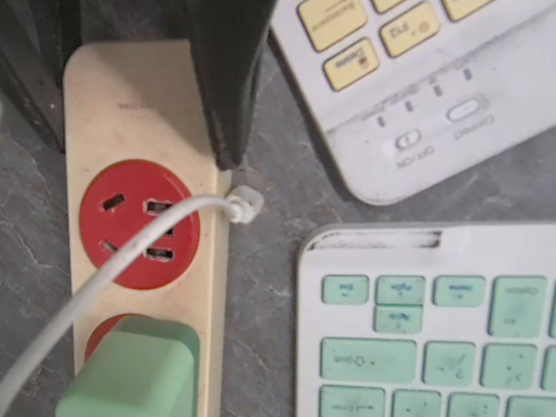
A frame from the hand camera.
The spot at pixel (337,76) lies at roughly 161 millimeters from the camera.
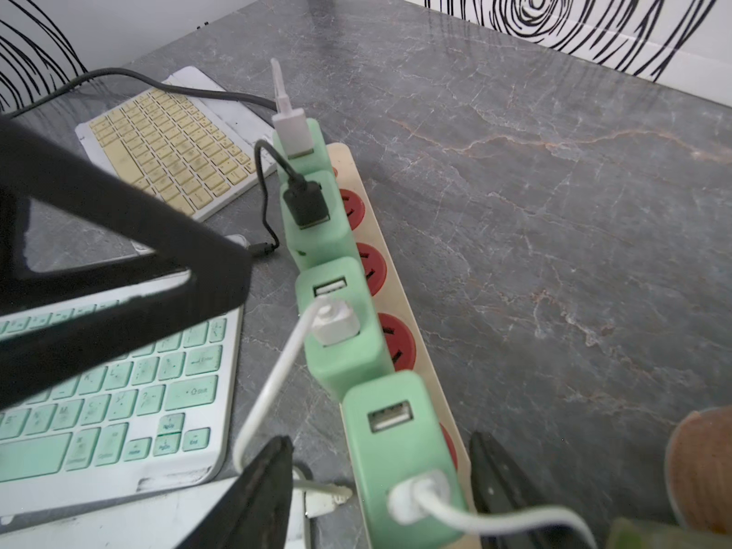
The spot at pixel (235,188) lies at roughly 265 millimeters from the camera.
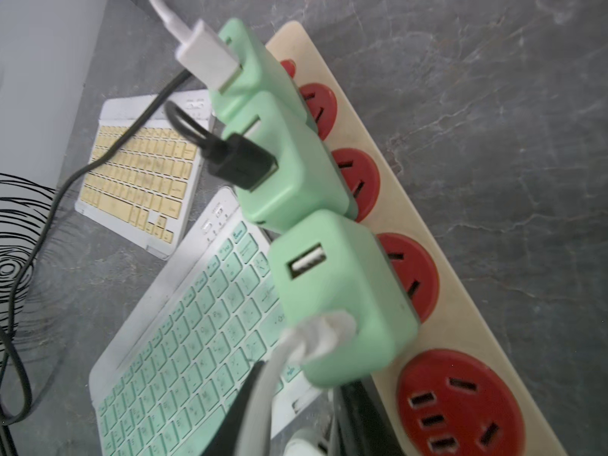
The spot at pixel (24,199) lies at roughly 438 millimeters from the camera.
